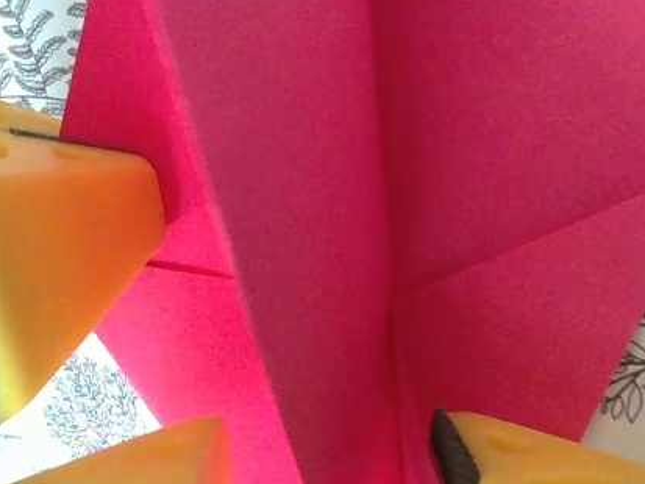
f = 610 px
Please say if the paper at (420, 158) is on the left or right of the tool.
It's right for the paper at (420, 158).
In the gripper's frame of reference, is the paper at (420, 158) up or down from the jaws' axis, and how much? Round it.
A correction of 4 centimeters up.
